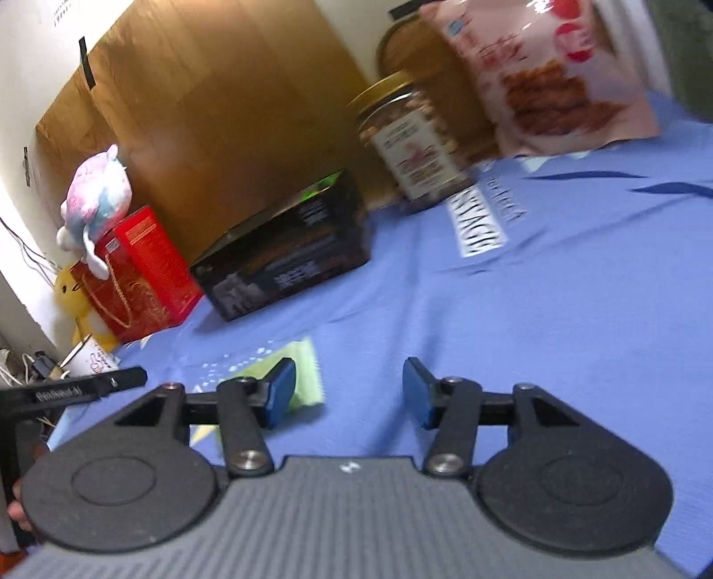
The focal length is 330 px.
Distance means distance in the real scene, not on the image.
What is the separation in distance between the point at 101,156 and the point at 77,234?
14.4 cm

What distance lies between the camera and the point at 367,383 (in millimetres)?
195

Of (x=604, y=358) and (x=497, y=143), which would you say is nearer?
(x=604, y=358)

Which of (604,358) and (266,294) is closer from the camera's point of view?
(604,358)

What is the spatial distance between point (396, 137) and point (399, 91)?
0.056 meters

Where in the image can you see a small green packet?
(308, 375)

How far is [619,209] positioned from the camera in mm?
182

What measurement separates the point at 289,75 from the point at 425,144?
22.4 cm

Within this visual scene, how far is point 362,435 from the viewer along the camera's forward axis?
0.527 feet

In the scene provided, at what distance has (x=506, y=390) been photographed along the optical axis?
0.467ft

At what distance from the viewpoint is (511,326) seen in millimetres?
171

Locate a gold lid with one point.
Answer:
(382, 92)

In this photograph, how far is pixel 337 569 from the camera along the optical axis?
3.3 centimetres

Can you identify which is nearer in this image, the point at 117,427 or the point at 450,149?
the point at 117,427

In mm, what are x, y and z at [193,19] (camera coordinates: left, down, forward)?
(234, -405, 342)

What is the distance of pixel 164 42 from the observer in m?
0.362

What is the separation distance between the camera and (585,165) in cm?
23.7

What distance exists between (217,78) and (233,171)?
157mm

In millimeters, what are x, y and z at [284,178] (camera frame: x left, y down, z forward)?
(98, -168, 495)

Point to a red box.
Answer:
[143,272]

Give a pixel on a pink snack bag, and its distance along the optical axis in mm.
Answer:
[553,76], 238 mm
